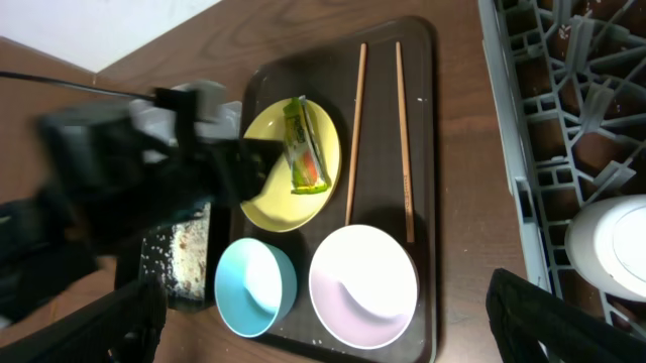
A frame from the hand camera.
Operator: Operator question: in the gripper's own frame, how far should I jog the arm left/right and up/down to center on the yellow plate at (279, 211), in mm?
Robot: Left: 59 mm and down: 158 mm
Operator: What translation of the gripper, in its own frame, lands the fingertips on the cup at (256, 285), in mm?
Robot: Left: 90 mm, down: 252 mm and forward: 280 mm
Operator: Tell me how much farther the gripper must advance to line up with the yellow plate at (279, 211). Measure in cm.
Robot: About 33 cm
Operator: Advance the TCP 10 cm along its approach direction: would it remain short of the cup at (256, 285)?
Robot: Yes
